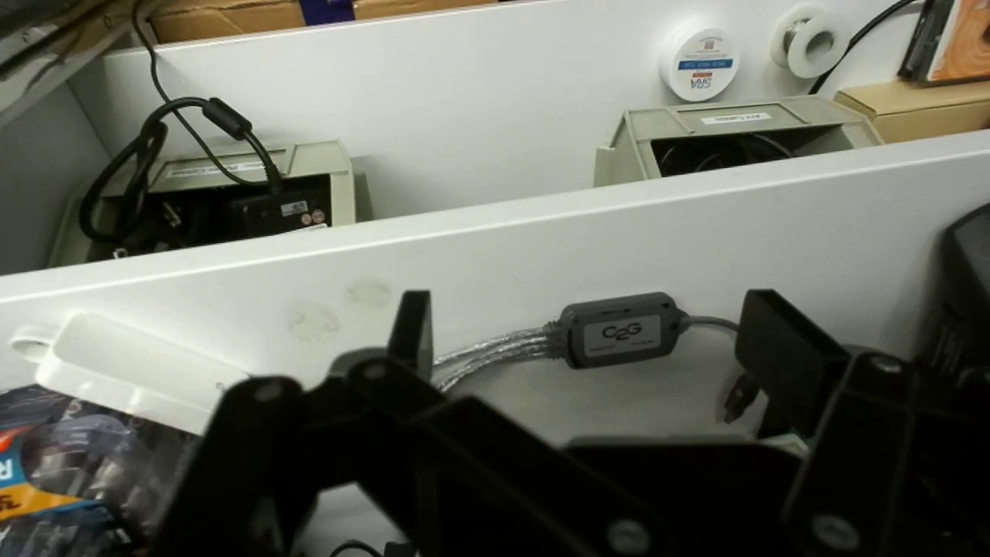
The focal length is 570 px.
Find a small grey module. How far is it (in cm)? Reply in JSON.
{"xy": [623, 335], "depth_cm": 25.5}
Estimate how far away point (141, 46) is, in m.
0.520
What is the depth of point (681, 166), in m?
0.530
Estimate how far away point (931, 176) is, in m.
0.235
